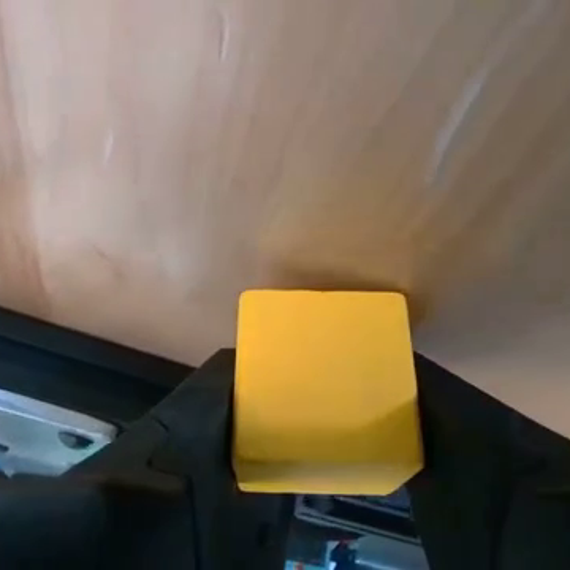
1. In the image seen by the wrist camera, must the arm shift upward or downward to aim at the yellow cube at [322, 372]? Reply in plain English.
In the wrist camera image, pointing straight at the yellow cube at [322, 372] requires the gripper to move up.
